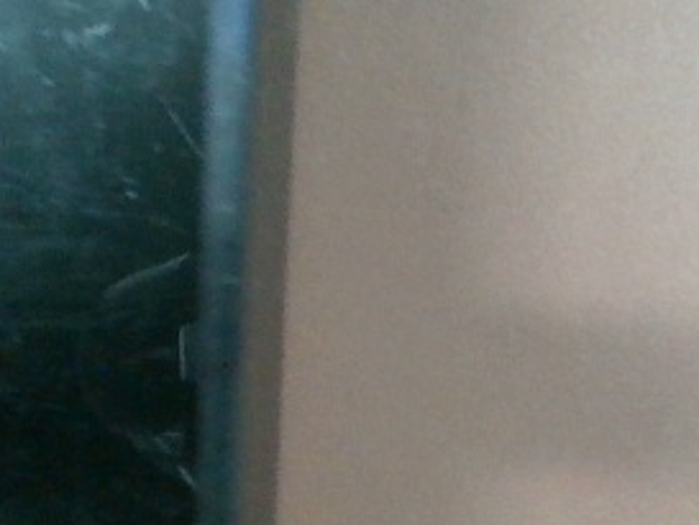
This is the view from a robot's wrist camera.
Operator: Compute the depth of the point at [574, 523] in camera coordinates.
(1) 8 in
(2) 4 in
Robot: (1) 8 in
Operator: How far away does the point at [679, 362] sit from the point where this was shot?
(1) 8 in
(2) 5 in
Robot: (1) 8 in
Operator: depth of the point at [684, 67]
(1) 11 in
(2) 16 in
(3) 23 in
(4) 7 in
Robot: (4) 7 in
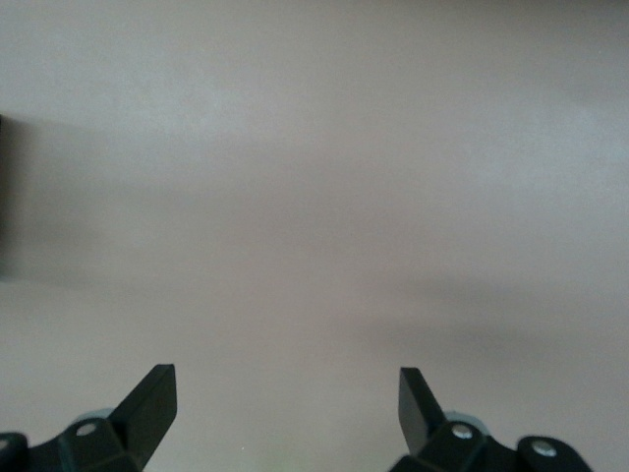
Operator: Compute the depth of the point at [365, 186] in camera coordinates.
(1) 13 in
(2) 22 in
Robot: (2) 22 in
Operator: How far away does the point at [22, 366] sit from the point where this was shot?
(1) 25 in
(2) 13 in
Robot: (1) 25 in
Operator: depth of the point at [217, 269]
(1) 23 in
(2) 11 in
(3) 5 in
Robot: (1) 23 in
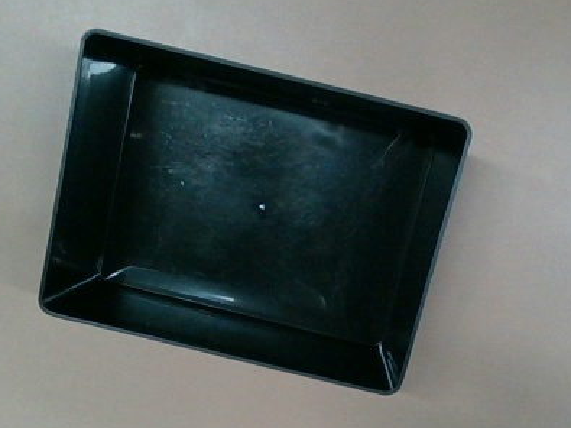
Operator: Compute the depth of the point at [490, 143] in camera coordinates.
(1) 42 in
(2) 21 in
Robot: (2) 21 in
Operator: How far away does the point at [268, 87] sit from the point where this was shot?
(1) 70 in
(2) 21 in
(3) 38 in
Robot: (2) 21 in
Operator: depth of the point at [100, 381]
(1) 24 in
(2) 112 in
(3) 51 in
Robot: (1) 24 in
